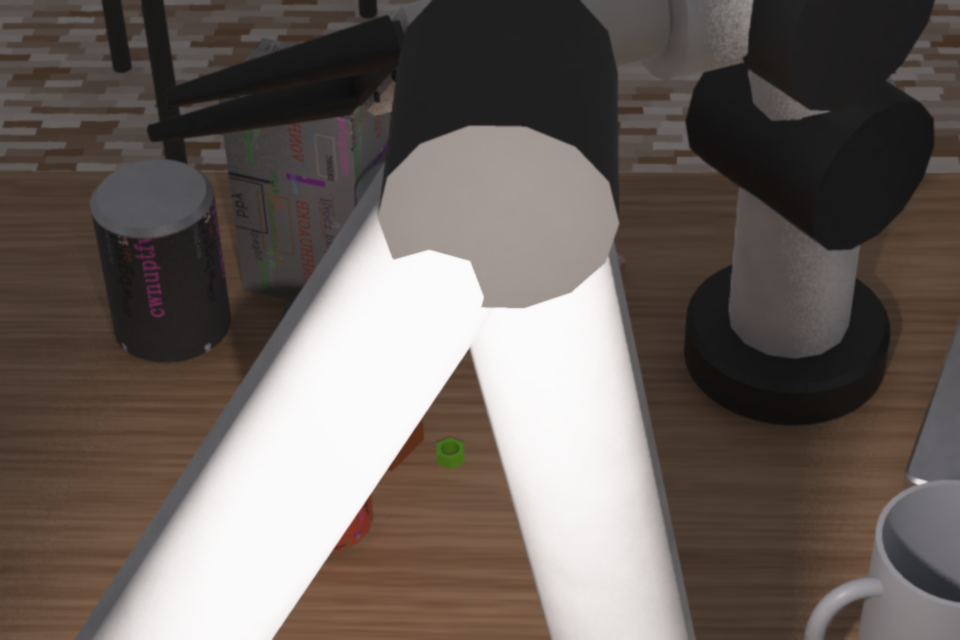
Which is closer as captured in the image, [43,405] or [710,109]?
[710,109]

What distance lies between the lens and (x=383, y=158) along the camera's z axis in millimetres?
1256

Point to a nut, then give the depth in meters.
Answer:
[450,447], 1.203 meters

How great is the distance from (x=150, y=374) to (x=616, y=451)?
2.073 ft

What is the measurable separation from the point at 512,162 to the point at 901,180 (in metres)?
0.597

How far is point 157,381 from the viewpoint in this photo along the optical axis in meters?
1.255

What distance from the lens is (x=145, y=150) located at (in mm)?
2835

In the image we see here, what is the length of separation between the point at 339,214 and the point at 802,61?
1.391ft

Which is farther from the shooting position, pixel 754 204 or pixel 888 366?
pixel 888 366

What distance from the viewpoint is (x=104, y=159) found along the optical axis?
2.822 metres

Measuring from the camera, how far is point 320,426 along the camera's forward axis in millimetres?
615

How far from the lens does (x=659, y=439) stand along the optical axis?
3.968 feet

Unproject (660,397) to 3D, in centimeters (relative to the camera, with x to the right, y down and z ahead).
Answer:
(11.0, 4.7, 123.6)

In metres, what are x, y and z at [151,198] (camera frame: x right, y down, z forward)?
(-0.196, -0.073, 1.213)

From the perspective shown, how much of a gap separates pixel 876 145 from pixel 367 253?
55.0 centimetres

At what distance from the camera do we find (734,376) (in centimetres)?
120.2

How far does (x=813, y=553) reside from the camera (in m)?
1.141

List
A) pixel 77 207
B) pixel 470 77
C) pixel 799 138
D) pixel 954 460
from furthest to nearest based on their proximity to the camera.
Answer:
pixel 77 207
pixel 954 460
pixel 799 138
pixel 470 77
